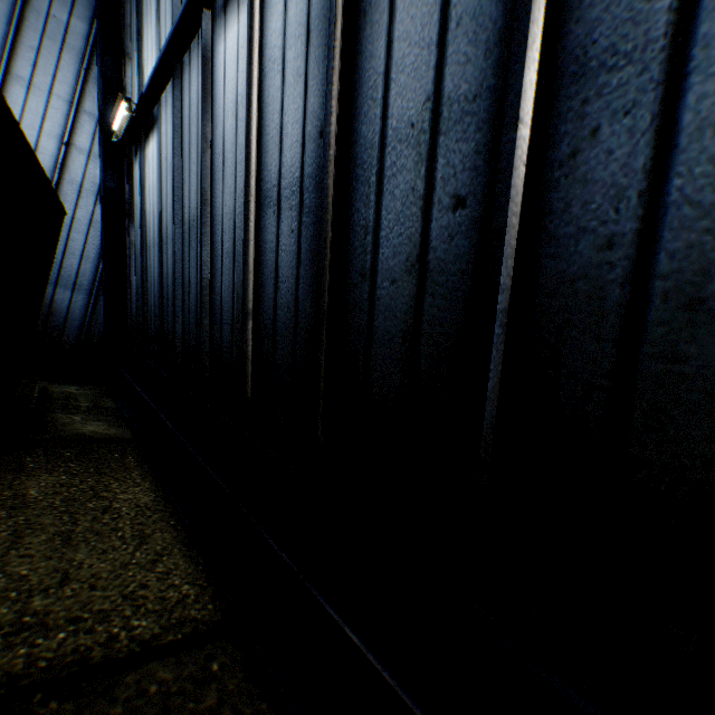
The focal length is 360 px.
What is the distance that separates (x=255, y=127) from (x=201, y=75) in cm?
184

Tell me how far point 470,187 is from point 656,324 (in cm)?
106

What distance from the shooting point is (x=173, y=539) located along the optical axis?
11.8 ft

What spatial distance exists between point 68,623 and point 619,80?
421cm

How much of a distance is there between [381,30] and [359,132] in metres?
0.58

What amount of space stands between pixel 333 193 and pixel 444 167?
38.5 inches

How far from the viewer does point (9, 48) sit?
26.3ft

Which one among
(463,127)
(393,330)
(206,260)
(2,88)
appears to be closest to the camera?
(463,127)

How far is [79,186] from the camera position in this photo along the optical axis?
30.0ft

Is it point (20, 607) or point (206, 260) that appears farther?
point (206, 260)

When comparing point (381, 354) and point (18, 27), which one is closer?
point (381, 354)

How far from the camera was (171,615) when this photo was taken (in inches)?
105

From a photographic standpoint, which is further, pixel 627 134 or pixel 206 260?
pixel 206 260

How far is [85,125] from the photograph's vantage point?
29.7 ft

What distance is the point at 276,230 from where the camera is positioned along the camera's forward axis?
3.44m

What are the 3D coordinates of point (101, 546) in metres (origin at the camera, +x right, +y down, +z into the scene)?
(-2.32, 1.71, 3.23)

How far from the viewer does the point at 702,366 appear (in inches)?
47.6

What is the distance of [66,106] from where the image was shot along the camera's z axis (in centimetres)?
877

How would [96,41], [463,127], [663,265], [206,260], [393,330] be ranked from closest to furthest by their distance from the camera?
[663,265], [463,127], [393,330], [206,260], [96,41]

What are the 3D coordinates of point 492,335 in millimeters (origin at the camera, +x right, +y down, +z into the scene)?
(632, -102, 1678)

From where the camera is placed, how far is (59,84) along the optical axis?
863 centimetres

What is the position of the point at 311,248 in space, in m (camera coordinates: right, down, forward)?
(-0.39, -0.91, 3.00)

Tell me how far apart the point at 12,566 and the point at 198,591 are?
1396 millimetres
